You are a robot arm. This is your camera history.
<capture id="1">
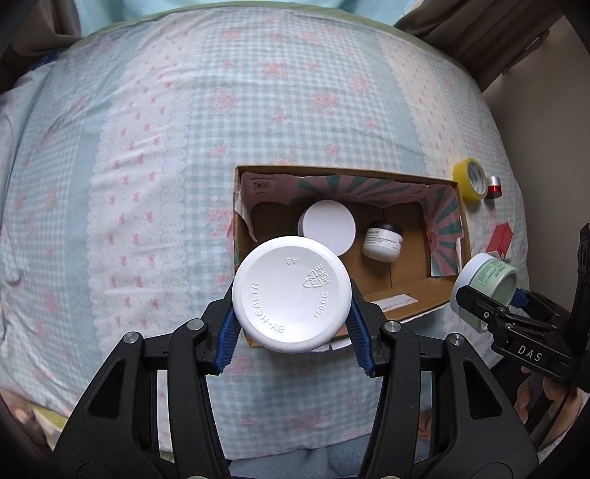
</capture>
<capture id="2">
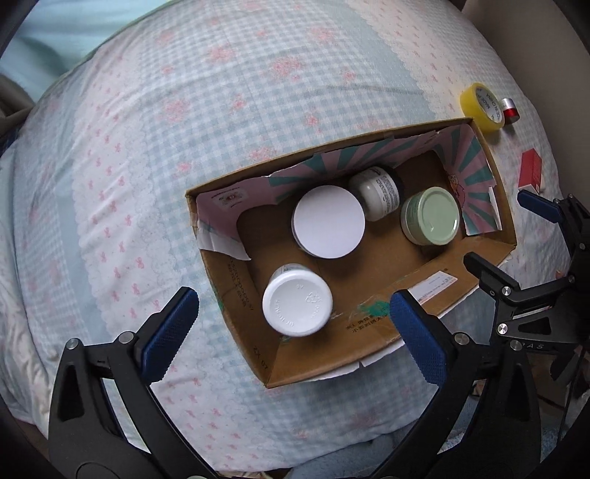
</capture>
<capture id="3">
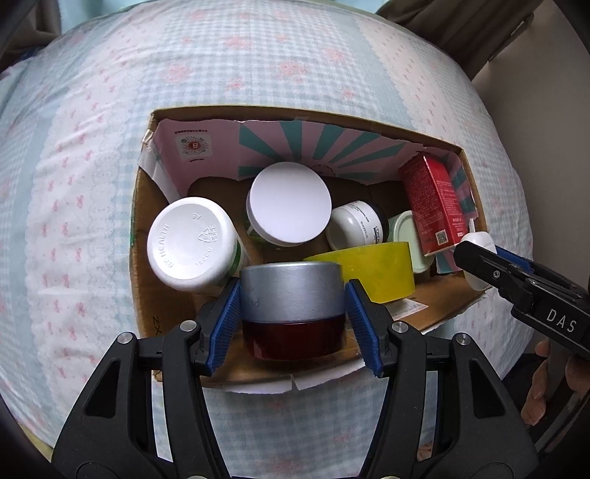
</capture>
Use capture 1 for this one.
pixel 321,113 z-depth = 35.5 centimeters
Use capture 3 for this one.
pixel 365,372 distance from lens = 21.3 centimeters
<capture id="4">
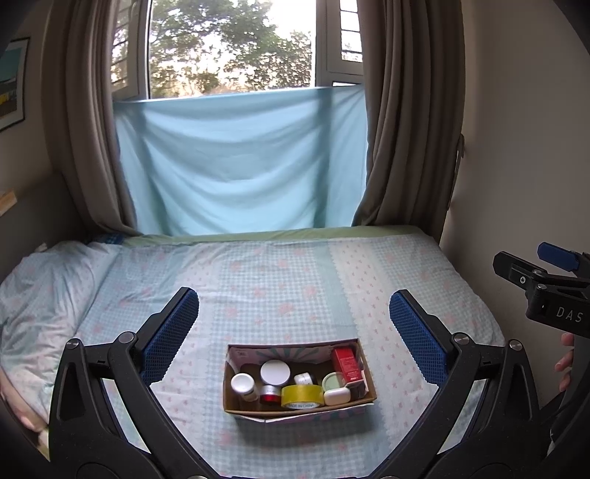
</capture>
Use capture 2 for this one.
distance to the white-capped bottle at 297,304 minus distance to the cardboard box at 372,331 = -3.1 centimeters
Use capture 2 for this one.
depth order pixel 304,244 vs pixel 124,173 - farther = pixel 124,173
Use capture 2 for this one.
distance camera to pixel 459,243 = 25.7 centimeters
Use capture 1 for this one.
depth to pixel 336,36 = 40.5 centimeters
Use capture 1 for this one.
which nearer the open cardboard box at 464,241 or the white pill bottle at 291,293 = the white pill bottle
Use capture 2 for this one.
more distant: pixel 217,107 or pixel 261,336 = pixel 217,107
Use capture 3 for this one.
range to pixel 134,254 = 10.1 centimeters
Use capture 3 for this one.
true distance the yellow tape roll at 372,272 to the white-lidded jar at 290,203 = 8.3 centimeters
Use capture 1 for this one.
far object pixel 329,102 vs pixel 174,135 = pixel 329,102
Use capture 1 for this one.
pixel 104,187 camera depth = 26.2 centimeters
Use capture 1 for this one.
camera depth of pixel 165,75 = 30.8 centimeters
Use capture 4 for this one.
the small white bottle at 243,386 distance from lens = 37.7 centimeters
